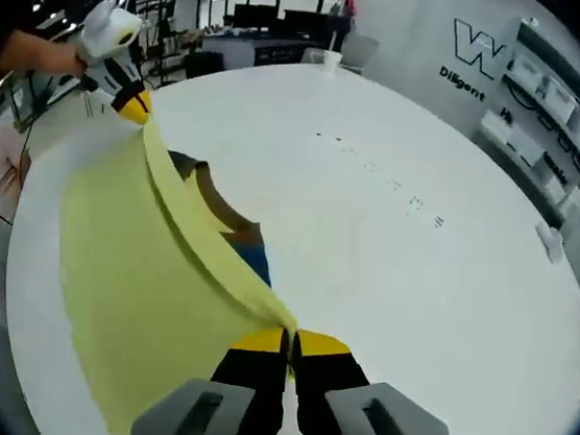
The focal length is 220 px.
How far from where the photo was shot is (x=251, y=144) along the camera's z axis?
0.303 metres

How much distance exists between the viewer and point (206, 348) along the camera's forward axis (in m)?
0.127

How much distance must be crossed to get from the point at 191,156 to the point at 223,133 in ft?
0.242

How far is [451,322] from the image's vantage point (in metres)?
0.165

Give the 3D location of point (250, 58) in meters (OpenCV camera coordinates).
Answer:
(-0.358, -1.495, 1.660)

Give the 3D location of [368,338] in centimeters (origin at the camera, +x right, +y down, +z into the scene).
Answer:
(6.6, 10.0, 15.5)

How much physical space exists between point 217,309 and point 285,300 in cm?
5.5

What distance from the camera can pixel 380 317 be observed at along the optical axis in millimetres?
168

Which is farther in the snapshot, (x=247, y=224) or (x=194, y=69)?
(x=194, y=69)

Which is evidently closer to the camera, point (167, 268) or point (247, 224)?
point (167, 268)

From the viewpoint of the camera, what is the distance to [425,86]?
1.686 m

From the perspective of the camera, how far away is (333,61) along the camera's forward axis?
2.178 ft

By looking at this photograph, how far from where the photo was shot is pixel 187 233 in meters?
0.182

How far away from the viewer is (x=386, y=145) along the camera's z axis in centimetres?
36.0

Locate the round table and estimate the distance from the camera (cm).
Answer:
(410, 280), 19.5 cm

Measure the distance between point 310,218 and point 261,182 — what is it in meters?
0.073

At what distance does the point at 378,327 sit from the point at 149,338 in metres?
0.186

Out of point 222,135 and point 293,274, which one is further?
point 222,135
